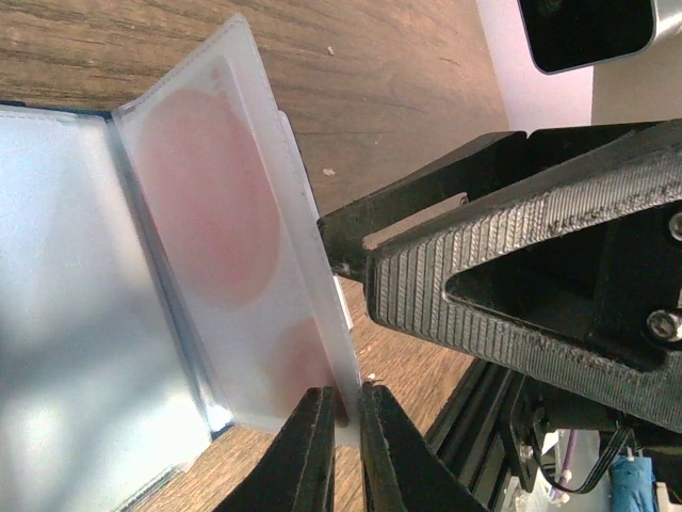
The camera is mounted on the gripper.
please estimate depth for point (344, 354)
The camera is separated from point (344, 354) by 89 millimeters.
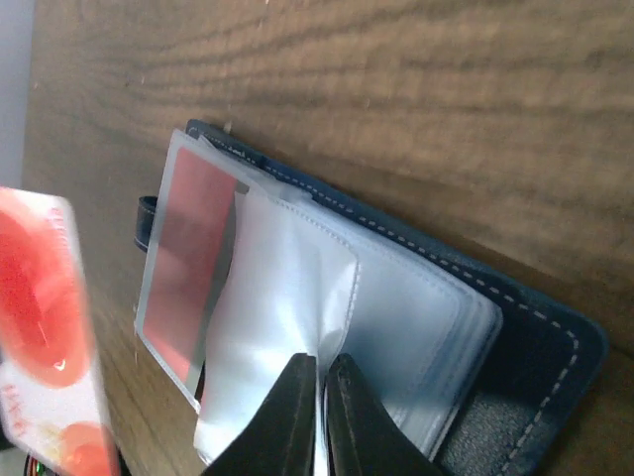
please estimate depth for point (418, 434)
The camera is separated from point (418, 434) by 83 millimeters.
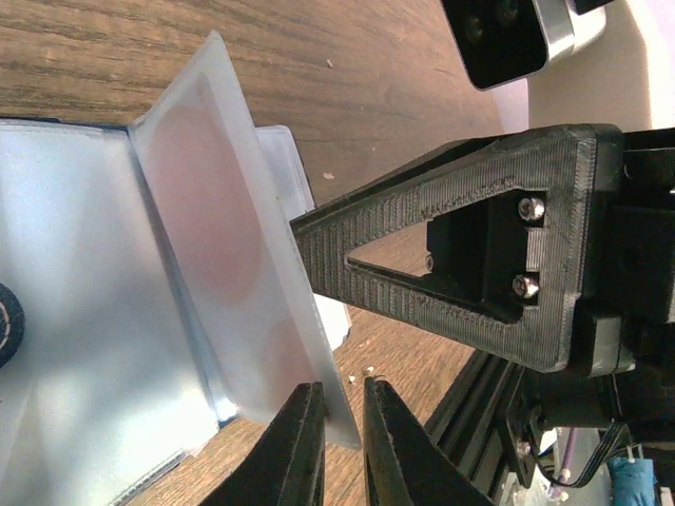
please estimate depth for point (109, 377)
The camera is separated from point (109, 377) by 115 millimeters.
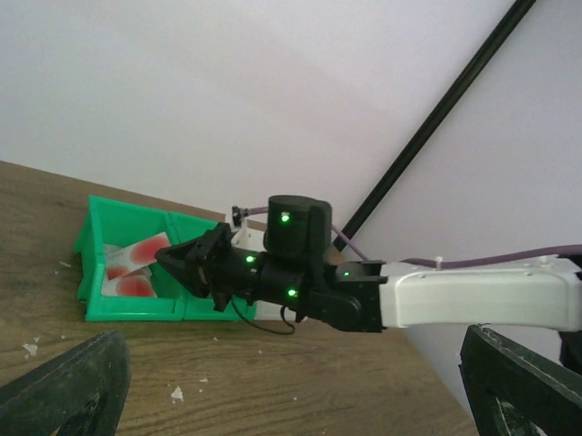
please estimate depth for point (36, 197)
The camera is separated from point (36, 197) by 566 millimeters.
